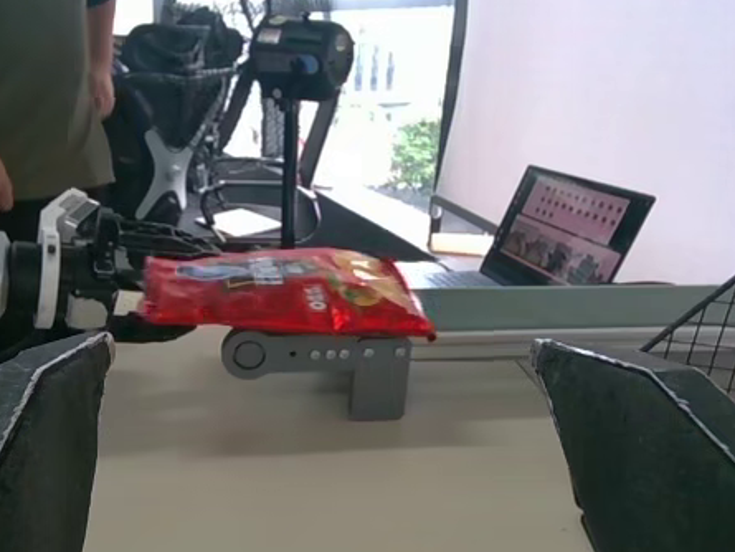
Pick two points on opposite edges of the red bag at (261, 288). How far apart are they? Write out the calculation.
Actual size ~ 18.6 cm
Edge pixels: (145, 285), (412, 294)
Size in pixels = sqrt((412 - 145)**2 + (294 - 285)**2) = 267 px
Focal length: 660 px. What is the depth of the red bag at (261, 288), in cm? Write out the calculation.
Depth = focal length * actual size / size in pixels = 660 * 18.6 / 267 = 46.0 cm
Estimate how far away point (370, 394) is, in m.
0.451
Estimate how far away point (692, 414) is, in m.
0.070
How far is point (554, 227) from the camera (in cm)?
103.0
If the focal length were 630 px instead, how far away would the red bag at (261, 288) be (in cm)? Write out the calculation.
Depth = focal length * actual size / size in pixels = 630 * 18.6 / 267 = 43.9 cm
